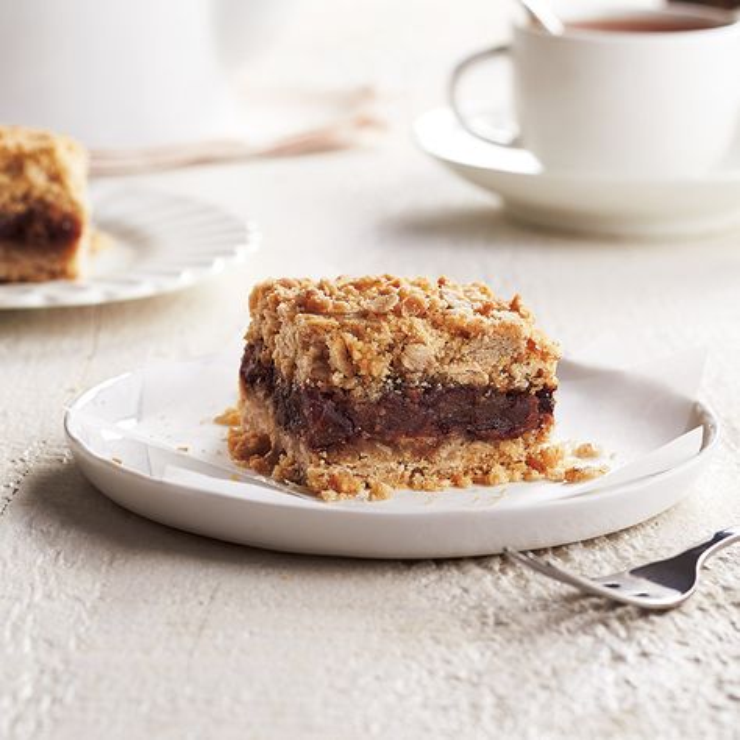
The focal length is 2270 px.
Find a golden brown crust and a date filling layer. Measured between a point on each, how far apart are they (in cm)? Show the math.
Golden brown crust: at (380, 362), depth ≈ 57.9 cm
Date filling layer: at (394, 411), depth ≈ 58.7 cm
Difference across the image ≈ 1.3 cm
Depth difference = 58.7 − 57.9 = 0.8 cm
Total distance = √(difference across the image² + depth difference²) = √(1.3² + 0.8²) = 1.5 cm
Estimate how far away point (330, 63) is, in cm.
120.7
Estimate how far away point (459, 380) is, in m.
0.588
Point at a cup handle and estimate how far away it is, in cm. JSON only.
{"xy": [456, 105], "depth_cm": 88.5}
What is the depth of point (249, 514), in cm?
54.3
